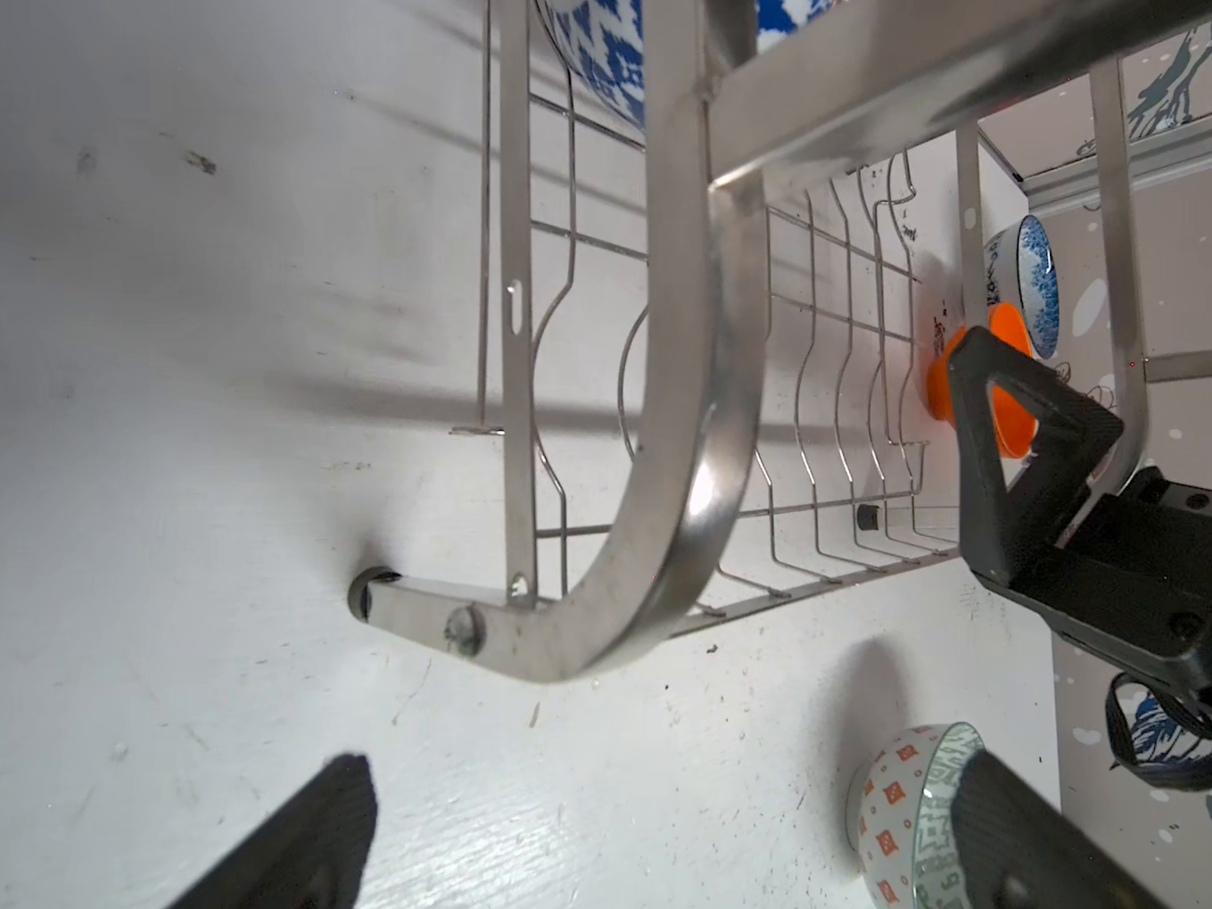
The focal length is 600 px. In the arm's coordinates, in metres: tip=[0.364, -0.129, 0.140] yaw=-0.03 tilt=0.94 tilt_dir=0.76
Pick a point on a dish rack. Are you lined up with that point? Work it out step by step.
Dish rack: pixel (1083, 8)
Spot straight below the gripper: (362, 661)
Gap right in the picture ~ -0.008 m (measured parallel to the ground, though from here the point appears right of the landing spot)
Gap up in the picture ~ 0.080 m
Picture right, in the arm's axes = (cos(yaw), sin(yaw)) = (cos(-0.03), sin(-0.03)) = (1.000, -0.030)
Picture up, in the arm's axes = (-sin(yaw), cos(yaw)) = (0.030, 1.000)
Move = gap right * picture right + gap up * picture up = -0.008 * (1.000, -0.030) + 0.080 * (0.030, 1.000) = (-0.006, 0.080) m
Target = tip + move = (0.364, -0.129) + (-0.006, 0.080) = (0.358, -0.049) m
Distance to move = sqrt((-0.006)**2 + 0.080**2) = 0.080 m
Lined up (within 0.02 m)? 0.080 >= 0.02, so no
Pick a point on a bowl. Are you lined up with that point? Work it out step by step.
Bowl: pixel (601, 22)
Spot straight below the gripper: (362, 661)
Gap right in the picture ~ 0.018 m
Gap up in the picture ~ 0.158 m
Picture right, in the arm's axes = (cos(yaw), sin(yaw)) = (cos(-0.03), sin(-0.03)) = (1.000, -0.030)
Picture up, in the arm's axes = (-sin(yaw), cos(yaw)) = (0.030, 1.000)
Move = gap right * picture right + gap up * picture up = 0.018 * (1.000, -0.030) + 0.158 * (0.030, 1.000) = (0.023, 0.157) m
Target = tip + move = (0.364, -0.129) + (0.023, 0.157) = (0.387, 0.028) m
Distance to move = sqrt(0.023**2 + 0.157**2) = 0.159 m
Lined up (within 0.02 m)? 0.159 >= 0.02, so no
